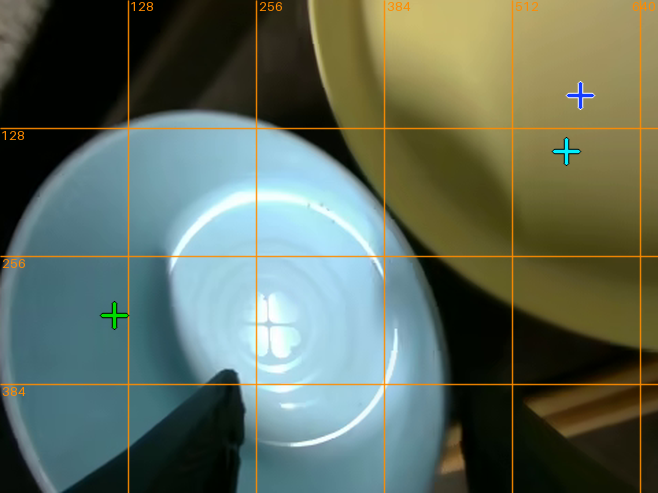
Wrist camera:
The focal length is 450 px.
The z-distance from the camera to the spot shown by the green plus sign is 142 mm.
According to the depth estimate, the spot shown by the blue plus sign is 117 mm from the camera.
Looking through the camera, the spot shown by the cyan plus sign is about 120 mm away.
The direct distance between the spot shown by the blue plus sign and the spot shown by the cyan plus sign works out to 15 mm.
